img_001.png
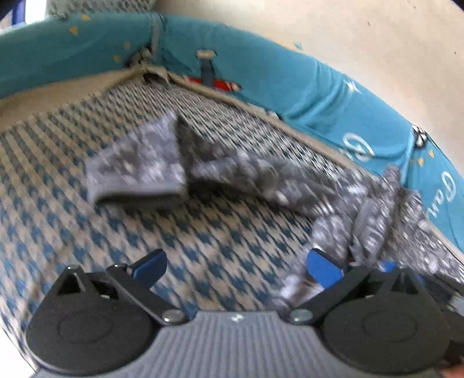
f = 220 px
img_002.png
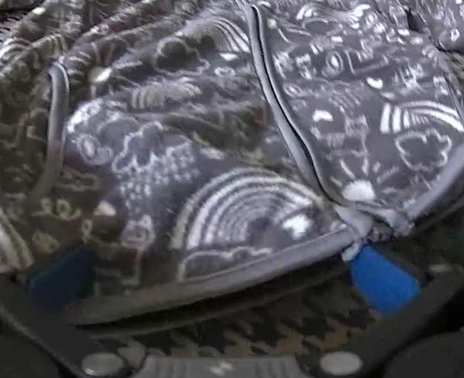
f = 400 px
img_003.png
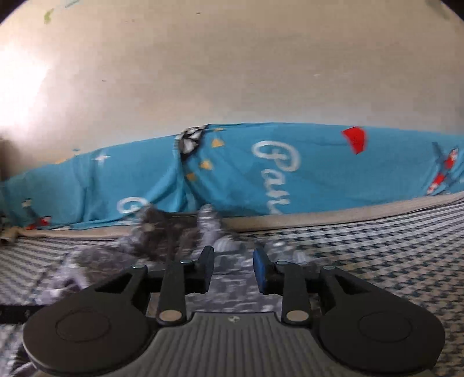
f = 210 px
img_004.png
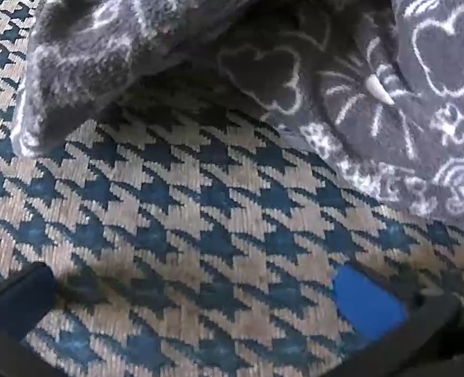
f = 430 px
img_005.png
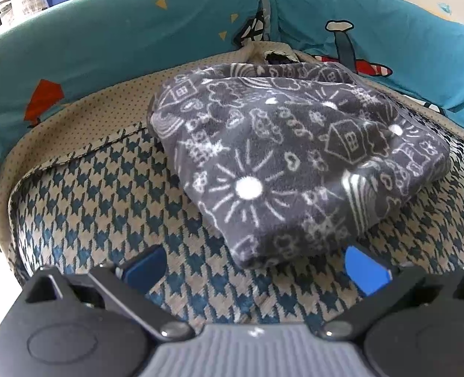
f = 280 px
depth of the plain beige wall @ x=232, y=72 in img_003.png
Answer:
~41.5 cm.
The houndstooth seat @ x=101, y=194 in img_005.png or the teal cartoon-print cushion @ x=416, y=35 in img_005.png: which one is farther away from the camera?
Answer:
The teal cartoon-print cushion.
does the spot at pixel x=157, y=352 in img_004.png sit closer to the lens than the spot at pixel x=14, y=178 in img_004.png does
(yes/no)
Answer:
Yes.
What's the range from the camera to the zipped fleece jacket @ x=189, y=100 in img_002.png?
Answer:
~22.5 cm.
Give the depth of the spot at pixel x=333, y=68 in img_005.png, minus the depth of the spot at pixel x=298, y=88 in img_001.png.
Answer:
-11.0 cm.
